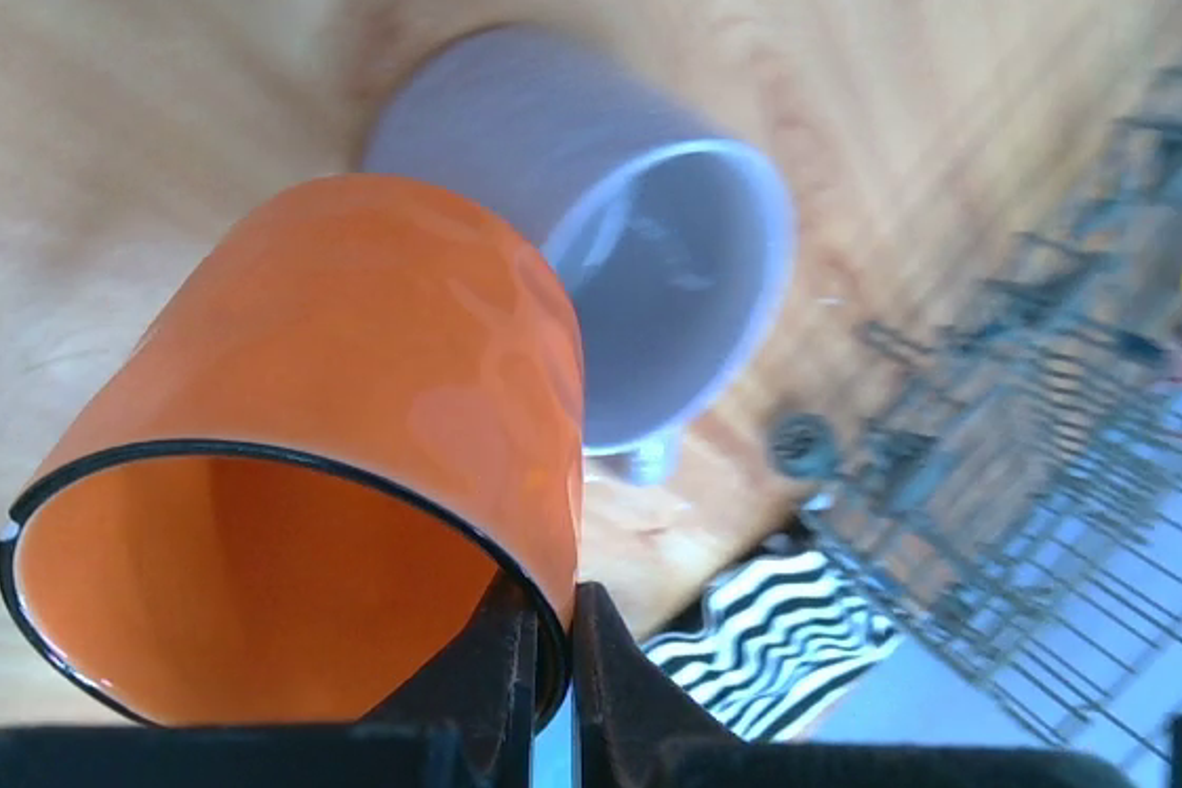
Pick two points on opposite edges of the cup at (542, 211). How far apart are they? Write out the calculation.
Actual span ≈ 12.5 cm
Edge pixels: (390, 105), (749, 356)
Apparent span = √((749 - 390)² + (356 - 105)²) = 438 px
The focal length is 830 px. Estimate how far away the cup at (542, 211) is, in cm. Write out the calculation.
Depth = focal length · actual span / apparent span = 830 · 12.5 / 438 = 23.7 cm
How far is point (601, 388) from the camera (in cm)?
25.7
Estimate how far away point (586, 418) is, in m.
0.245
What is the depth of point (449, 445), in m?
0.115
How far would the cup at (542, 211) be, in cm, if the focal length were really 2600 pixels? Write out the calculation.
Depth = focal length · actual span / apparent span = 2600 · 12.5 / 438 = 74.2 cm
